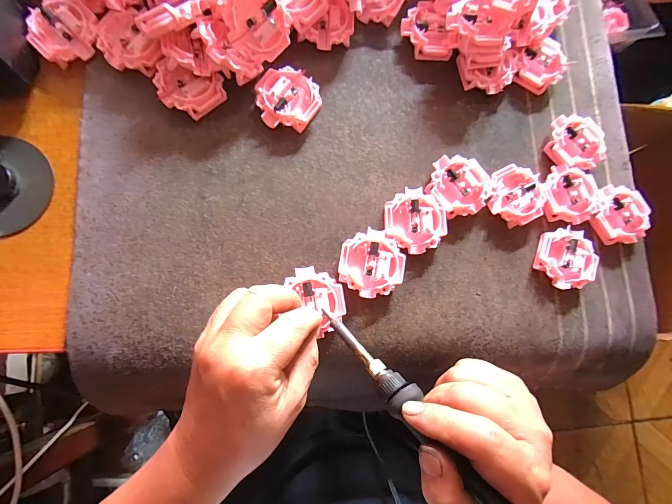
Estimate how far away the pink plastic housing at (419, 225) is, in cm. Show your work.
Edge pixels: (416, 188), (416, 255)
Real span: about 5.7 cm
Apparent span = 255 - 188 = 67 px
Focal length: about 330 px
Distance from the camera = focal length * real span / apparent span = 330 * 5.7 / 67 = 28.1 cm
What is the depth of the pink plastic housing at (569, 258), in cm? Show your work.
Edge pixels: (533, 259), (599, 259)
Real span: about 5.8 cm
Apparent span = 599 - 533 = 66 px
Distance from the camera = focal length * real span / apparent span = 330 * 5.8 / 66 = 29.0 cm
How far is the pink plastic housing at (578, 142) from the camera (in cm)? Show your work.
Edge pixels: (543, 148), (606, 148)
Real span: about 6.0 cm
Apparent span = 606 - 543 = 63 px
Distance from the camera = focal length * real span / apparent span = 330 * 6.0 / 63 = 31.4 cm
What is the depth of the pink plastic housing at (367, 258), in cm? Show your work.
Edge pixels: (370, 227), (370, 298)
Real span: about 5.8 cm
Apparent span = 298 - 227 = 71 px
Distance from the camera = focal length * real span / apparent span = 330 * 5.8 / 71 = 27.0 cm
